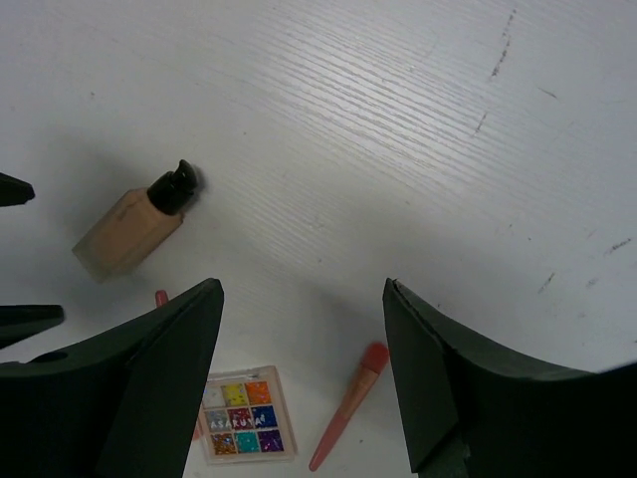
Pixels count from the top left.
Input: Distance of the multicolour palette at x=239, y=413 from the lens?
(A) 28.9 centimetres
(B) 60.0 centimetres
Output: A
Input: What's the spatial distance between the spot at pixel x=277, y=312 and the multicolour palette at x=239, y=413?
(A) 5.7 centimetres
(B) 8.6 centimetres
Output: B
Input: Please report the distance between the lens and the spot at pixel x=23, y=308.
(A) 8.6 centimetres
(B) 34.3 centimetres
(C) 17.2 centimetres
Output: C
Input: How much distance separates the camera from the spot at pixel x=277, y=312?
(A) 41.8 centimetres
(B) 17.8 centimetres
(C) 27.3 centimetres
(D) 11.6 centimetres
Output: C
